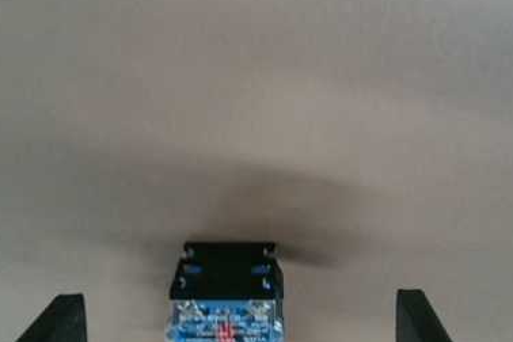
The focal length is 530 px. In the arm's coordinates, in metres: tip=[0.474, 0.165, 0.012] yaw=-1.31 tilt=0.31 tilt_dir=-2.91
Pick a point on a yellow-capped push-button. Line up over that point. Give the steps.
Yellow-capped push-button: pixel (224, 323)
Spot straight below the gripper: (244, 303)
Error right in the picture ≈ -0.006 m
Error up in the picture ≈ -0.004 m
Picture right, in the arm's axes = (cos(yaw), sin(yaw)) = (cos(-1.31), sin(-1.31)) = (0.258, -0.966)
Picture up, in the arm's axes = (-sin(yaw), cos(yaw)) = (0.966, 0.258)
Move = error right · picture right + error up · picture up = -0.006 · (0.258, -0.966) + (-0.004) · (0.966, 0.258) = (-0.005, 0.005) m
New position = tip + move = (0.474, 0.165) + (-0.005, 0.005) = (0.469, 0.170) m
Distance to move = √((-0.005)² + 0.005²) = 0.007 m
Lined up before moving (within 0.02 m)? 0.007 < 0.02, so yes
